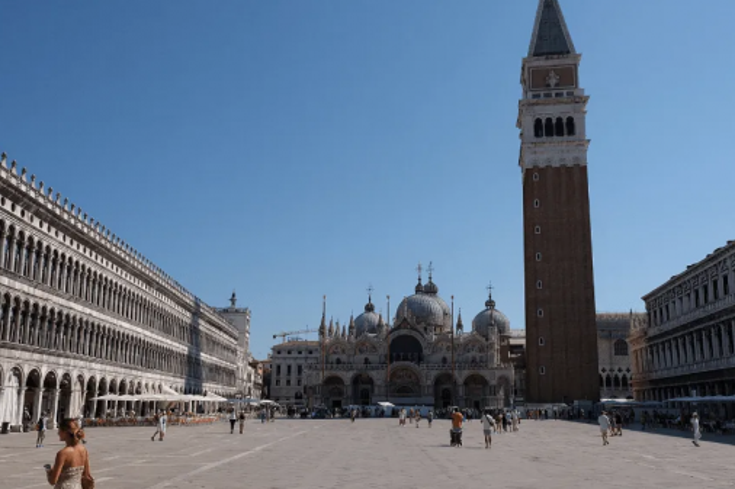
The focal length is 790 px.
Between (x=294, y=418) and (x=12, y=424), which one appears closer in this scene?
(x=12, y=424)

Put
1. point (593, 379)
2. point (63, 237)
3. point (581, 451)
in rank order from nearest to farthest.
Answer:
point (581, 451) → point (63, 237) → point (593, 379)

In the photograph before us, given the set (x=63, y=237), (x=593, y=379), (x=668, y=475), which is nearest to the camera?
(x=668, y=475)

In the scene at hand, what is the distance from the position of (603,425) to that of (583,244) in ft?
140

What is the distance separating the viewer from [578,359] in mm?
69950

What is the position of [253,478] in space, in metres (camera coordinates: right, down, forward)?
(-2.51, 5.15, 17.53)

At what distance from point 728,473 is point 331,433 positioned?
2695 cm

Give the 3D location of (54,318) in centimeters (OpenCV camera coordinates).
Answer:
(-1708, 403, 4340)

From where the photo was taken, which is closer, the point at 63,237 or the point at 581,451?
the point at 581,451

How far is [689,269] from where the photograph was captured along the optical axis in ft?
188

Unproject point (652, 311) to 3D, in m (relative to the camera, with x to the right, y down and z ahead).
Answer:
(25.31, 5.92, 69.55)

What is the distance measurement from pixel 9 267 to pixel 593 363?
49.8 meters

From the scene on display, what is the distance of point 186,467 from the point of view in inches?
793

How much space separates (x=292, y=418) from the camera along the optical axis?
7704 centimetres

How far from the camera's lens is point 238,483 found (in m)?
16.3

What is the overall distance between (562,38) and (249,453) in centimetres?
6393

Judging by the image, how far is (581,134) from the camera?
2946 inches

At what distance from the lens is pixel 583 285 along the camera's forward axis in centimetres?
7091

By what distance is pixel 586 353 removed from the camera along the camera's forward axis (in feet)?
229

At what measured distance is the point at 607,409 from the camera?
6426 centimetres

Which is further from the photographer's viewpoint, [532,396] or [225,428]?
[532,396]

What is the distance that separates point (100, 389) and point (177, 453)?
97.5 feet

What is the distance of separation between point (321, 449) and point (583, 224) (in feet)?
163
